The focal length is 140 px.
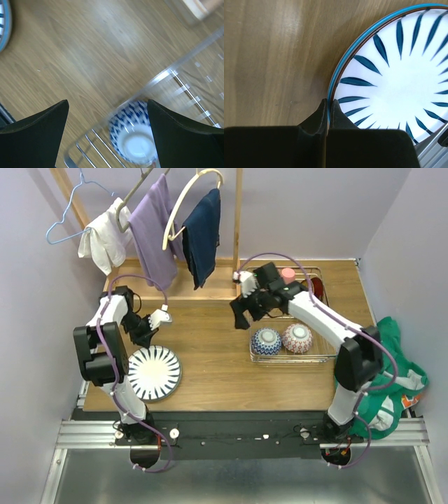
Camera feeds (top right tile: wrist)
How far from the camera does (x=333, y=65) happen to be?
0.17m

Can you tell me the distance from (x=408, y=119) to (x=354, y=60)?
0.13 m

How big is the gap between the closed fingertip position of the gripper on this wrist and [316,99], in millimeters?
47

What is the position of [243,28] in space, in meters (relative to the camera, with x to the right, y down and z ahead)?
(-0.094, -0.058, 0.137)

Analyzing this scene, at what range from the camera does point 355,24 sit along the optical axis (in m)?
0.15

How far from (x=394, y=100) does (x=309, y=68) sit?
0.12 meters

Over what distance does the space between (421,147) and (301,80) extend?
297mm

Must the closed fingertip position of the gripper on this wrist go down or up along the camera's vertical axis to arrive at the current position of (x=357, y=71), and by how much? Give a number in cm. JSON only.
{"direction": "up", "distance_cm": 3.5}

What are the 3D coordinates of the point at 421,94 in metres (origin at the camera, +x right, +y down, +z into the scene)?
(0.120, 0.012, 0.192)

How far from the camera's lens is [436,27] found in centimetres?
15.1

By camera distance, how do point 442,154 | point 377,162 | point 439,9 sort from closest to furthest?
1. point 377,162
2. point 439,9
3. point 442,154

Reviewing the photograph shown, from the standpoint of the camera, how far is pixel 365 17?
14.9cm

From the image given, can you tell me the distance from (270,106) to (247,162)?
17.2cm

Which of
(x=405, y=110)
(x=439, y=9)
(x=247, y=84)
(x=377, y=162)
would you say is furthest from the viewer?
(x=405, y=110)

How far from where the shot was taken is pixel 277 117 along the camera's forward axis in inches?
7.65

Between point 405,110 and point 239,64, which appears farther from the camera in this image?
point 405,110

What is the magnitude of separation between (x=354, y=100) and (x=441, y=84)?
5.14 inches

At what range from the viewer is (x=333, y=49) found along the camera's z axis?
161 mm

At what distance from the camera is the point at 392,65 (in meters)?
0.16

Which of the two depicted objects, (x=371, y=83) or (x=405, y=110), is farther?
(x=405, y=110)

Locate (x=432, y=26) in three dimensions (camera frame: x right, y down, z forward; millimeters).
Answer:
(105, -65, 149)

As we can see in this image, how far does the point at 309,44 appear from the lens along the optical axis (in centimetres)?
15.4

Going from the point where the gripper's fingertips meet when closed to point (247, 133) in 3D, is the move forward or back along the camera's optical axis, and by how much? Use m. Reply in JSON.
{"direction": "back", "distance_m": 0.116}

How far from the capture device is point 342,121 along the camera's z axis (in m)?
0.09

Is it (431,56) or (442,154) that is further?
(442,154)

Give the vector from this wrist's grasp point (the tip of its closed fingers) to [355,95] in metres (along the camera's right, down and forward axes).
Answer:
(0.030, -0.007, 0.017)

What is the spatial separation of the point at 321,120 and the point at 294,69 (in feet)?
0.32
